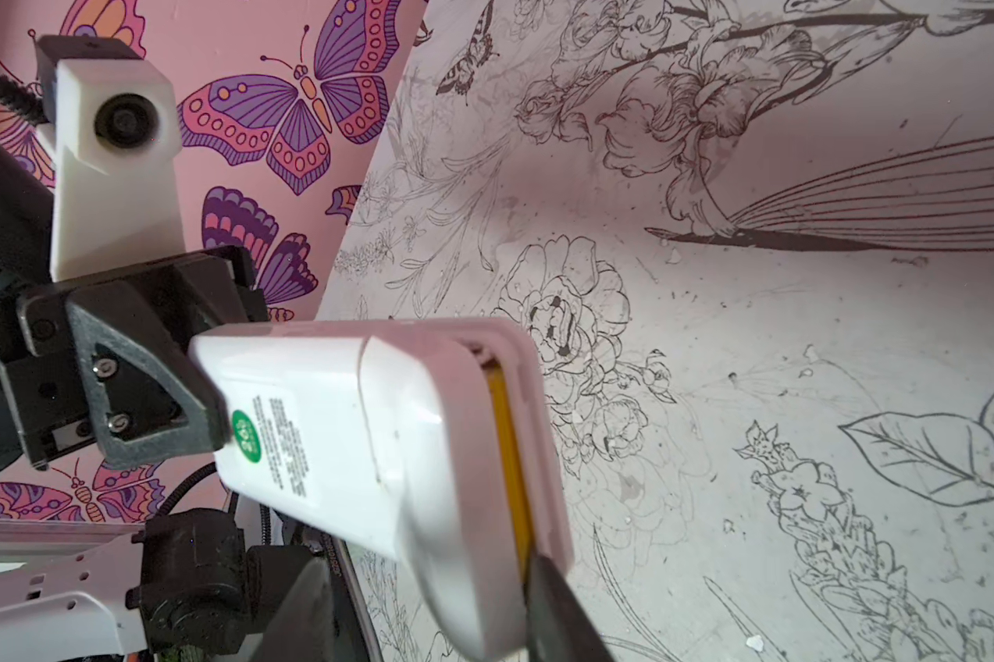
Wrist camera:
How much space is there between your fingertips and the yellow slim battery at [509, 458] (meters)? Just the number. 0.028
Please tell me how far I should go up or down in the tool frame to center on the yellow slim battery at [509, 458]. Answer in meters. 0.022 up
